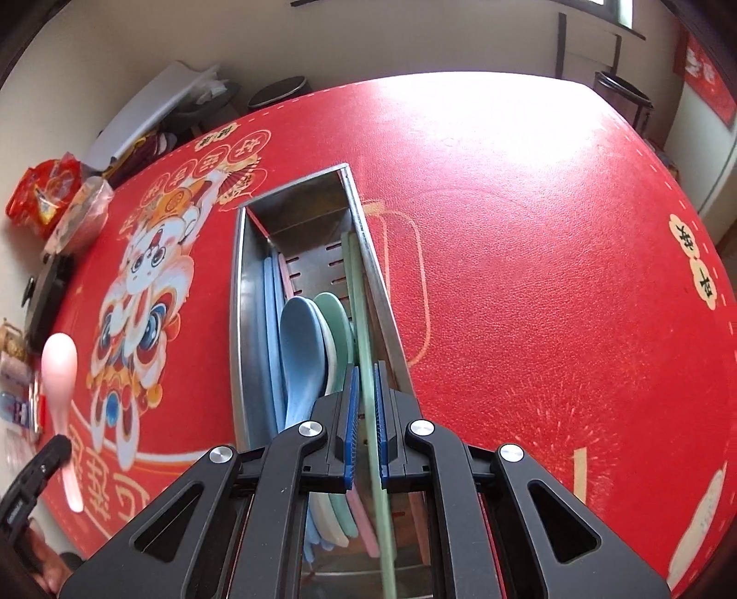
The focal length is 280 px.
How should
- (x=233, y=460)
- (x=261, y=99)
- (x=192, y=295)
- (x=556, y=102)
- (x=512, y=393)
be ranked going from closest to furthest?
1. (x=233, y=460)
2. (x=512, y=393)
3. (x=192, y=295)
4. (x=556, y=102)
5. (x=261, y=99)

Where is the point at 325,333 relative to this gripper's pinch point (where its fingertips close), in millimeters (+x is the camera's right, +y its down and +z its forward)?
(-21, -22, 21)

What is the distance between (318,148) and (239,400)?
277 mm

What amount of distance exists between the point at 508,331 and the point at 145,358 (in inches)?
12.36

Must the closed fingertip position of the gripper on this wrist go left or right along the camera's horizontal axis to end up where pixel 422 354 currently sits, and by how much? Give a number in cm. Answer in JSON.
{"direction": "right", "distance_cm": 3.5}

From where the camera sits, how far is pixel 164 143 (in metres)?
0.634

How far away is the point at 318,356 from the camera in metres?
0.146

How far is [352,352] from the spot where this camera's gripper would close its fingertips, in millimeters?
24

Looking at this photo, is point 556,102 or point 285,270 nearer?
point 285,270

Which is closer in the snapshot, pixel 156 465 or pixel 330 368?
pixel 330 368

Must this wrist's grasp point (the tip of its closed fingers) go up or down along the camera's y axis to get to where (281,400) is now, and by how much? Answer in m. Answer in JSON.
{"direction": "down", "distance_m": 0.021}

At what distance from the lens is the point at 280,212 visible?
222mm

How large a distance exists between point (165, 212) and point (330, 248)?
0.979 feet

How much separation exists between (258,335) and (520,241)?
19.6 centimetres

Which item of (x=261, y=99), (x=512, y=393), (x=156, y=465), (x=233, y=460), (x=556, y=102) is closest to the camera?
(x=233, y=460)

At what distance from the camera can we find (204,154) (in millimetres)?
375

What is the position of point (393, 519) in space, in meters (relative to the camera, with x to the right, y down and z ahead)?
(0.017, 0.119, 0.126)

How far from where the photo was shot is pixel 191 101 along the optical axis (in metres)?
0.676

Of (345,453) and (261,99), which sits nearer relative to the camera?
(345,453)

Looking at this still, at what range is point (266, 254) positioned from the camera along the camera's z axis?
0.224 metres

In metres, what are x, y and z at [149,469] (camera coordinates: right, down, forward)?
(-0.190, 0.146, 0.168)

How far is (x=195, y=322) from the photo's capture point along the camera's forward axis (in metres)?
0.220

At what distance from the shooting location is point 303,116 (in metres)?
0.341

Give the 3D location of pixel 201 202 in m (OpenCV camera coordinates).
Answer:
(-0.206, -0.132, 0.303)

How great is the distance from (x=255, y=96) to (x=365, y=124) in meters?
0.884

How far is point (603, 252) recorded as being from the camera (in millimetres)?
163
